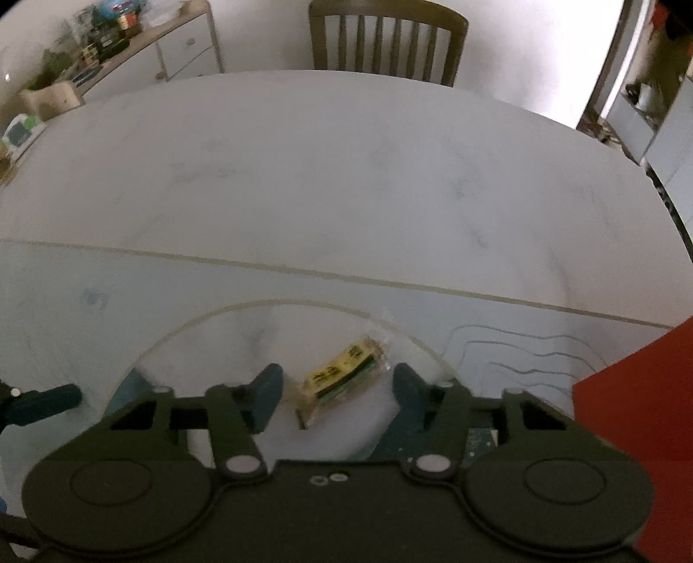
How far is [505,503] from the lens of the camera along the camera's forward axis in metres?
0.042

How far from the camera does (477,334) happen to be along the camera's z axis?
0.177m

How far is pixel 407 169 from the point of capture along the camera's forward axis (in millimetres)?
242

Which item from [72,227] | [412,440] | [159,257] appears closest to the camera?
[412,440]

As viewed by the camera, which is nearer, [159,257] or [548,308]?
[548,308]

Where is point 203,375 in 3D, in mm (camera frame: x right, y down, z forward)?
(-77, 44, 166)

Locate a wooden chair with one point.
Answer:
(387, 39)

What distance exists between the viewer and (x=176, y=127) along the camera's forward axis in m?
0.287

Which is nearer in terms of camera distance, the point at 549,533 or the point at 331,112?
the point at 549,533

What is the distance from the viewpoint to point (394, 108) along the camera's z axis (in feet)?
0.948

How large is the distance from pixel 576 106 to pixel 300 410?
49.37 inches

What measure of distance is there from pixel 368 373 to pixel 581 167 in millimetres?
326

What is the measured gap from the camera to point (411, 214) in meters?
0.219

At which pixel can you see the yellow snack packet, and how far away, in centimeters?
(341,376), 15.3 centimeters

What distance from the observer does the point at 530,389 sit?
0.524ft

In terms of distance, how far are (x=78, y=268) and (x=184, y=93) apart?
0.909 ft

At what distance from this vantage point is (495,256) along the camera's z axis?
0.203 metres

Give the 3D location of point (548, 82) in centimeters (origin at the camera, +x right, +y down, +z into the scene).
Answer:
(68.2, -70.4, 71.4)

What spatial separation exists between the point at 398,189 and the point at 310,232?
0.077 m
